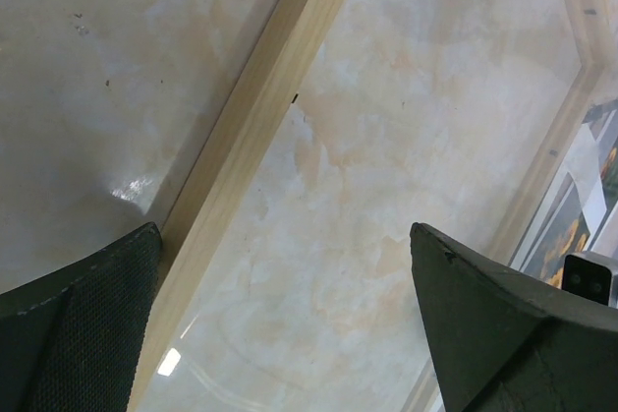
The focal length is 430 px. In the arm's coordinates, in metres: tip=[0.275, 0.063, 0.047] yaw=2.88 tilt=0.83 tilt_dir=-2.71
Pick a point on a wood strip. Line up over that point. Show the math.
Wood strip: pixel (207, 202)
Where the gripper would land: (240, 208)
Gap right in the image ≈ -0.016 m
Gap up in the image ≈ 0.009 m
Image right, in the arm's axes = (cos(yaw), sin(yaw)) = (cos(2.88), sin(2.88)) = (-0.966, 0.259)
Image up, in the arm's axes = (-sin(yaw), cos(yaw)) = (-0.259, -0.966)
Move = gap right * image right + gap up * image up = -0.016 * (-0.966, 0.259) + 0.009 * (-0.259, -0.966) = (0.013, -0.013) m
Target = tip + move = (0.275, 0.063) + (0.013, -0.013) = (0.288, 0.050) m
Distance to move = sqrt(0.013^2 + (-0.013)^2) = 0.018 m
Lined up already (within 0.02 m)? 0.018 < 0.02, so yes
